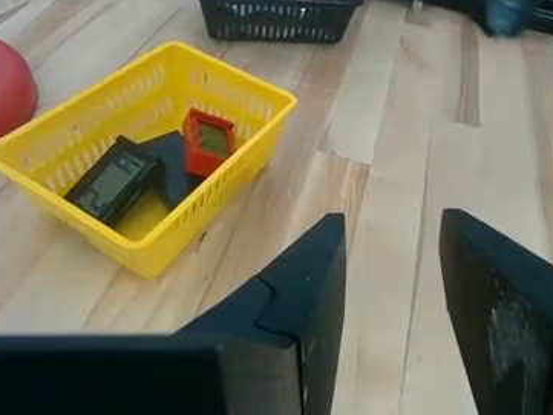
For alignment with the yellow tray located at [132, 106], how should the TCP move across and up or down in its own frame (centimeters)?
16.7 left; 3.9 down

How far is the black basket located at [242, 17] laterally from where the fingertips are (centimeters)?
11.3 left

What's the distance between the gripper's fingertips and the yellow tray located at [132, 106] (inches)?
11.6

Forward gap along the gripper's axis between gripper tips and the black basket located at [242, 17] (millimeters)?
373

